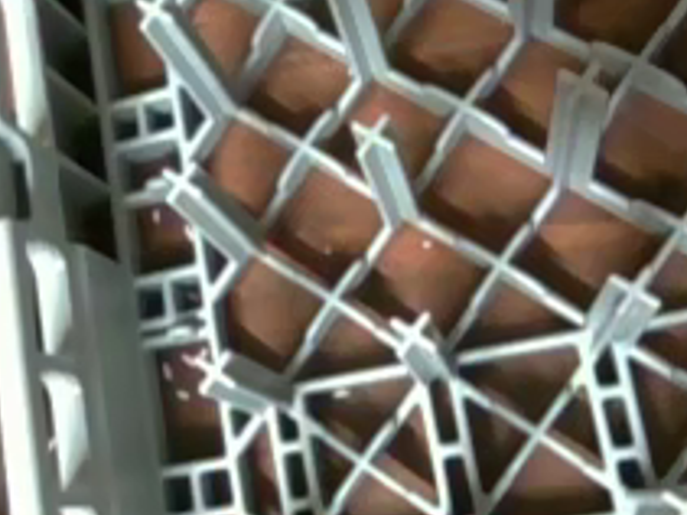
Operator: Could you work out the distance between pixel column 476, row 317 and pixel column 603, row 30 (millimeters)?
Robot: 102
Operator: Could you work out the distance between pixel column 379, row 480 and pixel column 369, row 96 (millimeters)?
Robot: 130
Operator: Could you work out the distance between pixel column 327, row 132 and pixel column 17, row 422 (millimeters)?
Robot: 152
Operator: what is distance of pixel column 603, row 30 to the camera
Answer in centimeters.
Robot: 36.6
